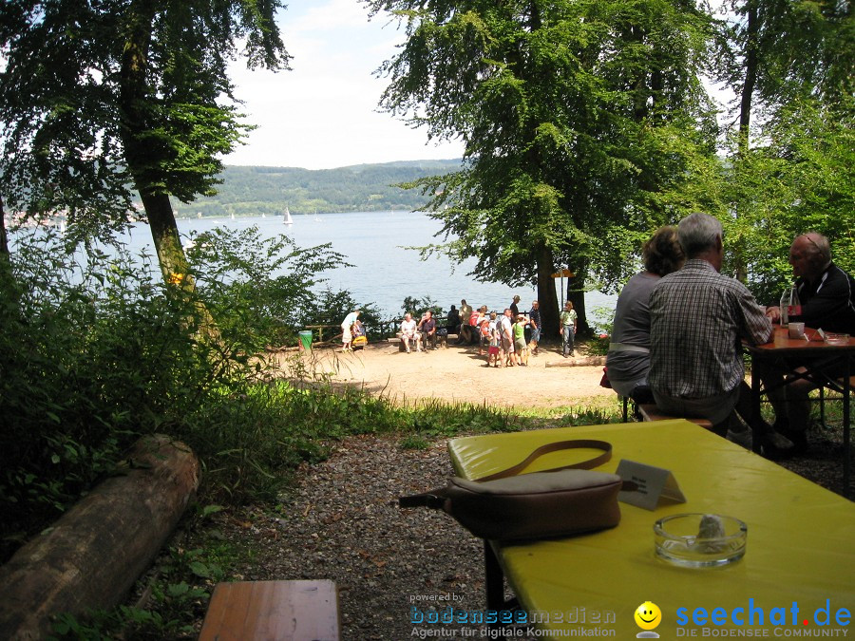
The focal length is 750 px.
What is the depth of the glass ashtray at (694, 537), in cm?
142.8
